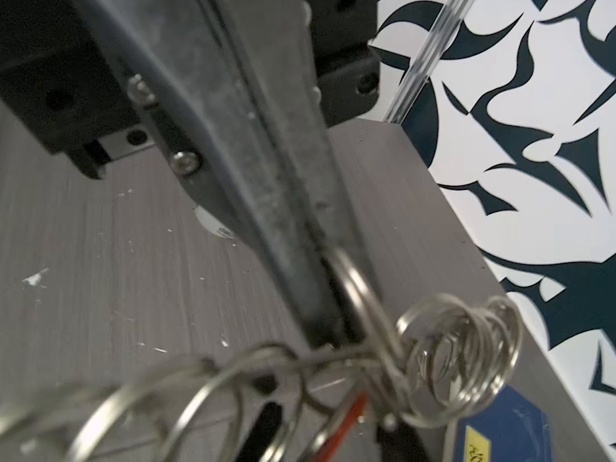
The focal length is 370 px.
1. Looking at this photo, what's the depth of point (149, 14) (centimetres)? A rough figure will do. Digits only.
6
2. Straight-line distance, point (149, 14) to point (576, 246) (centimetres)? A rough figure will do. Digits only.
62
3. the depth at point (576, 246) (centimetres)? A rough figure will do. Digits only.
52
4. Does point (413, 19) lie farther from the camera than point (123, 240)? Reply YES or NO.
YES
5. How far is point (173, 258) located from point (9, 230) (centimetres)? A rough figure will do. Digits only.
15
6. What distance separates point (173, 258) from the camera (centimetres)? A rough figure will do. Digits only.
42
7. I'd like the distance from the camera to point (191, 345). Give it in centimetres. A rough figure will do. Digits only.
37
